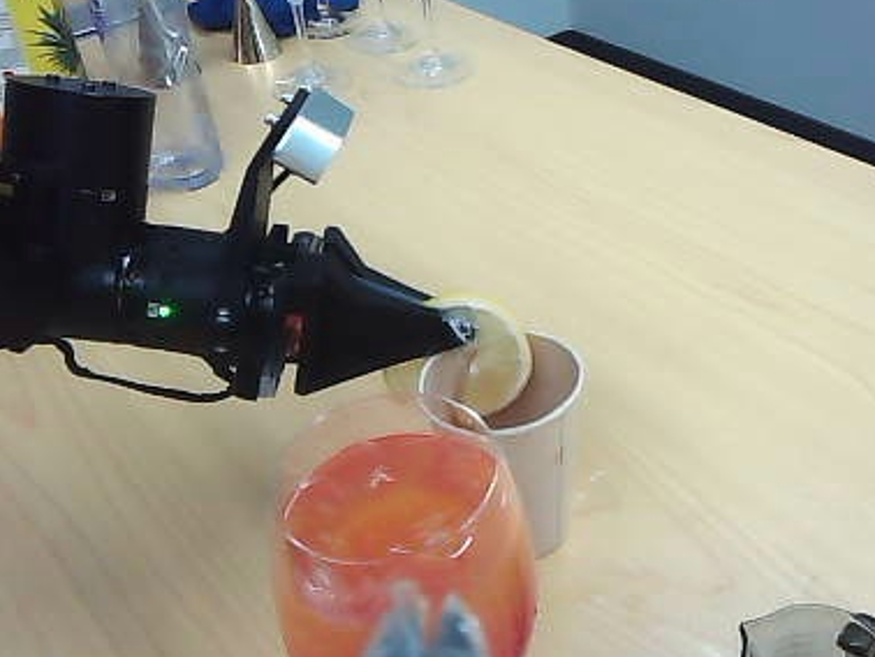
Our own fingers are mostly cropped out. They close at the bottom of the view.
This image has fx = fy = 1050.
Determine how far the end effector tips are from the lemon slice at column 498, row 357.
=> About 0.405 m
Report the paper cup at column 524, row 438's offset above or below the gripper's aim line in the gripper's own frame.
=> Down: 0.235 m
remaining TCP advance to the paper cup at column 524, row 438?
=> About 0.276 m
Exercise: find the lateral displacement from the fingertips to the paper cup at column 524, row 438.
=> Right: 0.001 m
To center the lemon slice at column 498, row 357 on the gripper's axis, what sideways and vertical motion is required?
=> Left: 0.013 m and down: 0.235 m
